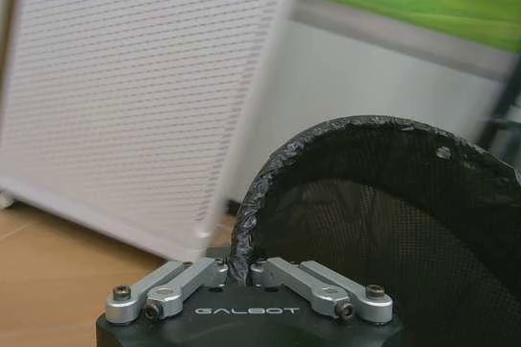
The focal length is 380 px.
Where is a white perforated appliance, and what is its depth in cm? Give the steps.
Pixel: (142, 37)
Endpoints: (12, 16), (255, 100)
Span in pixels = sqrt((255 - 12)^2 + (100 - 16)^2) = 257 px
Real span ≈ 52.7 cm
Distance from the camera = focal length * real span / span in pixels = 380 * 52.7 / 257 = 77.9 cm
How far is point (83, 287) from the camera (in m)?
0.699
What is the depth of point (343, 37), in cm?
105.3
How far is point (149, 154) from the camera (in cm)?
76.2
